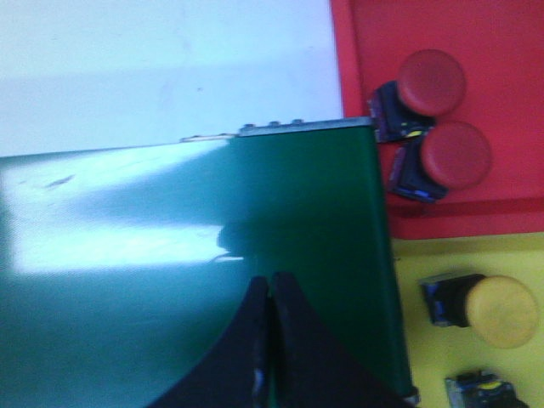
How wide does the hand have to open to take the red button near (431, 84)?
around 37 mm
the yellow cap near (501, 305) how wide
around 39 mm
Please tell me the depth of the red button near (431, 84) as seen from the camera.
around 234 mm
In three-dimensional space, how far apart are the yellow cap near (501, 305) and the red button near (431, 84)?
around 124 mm
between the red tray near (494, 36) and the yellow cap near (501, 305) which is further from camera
the red tray
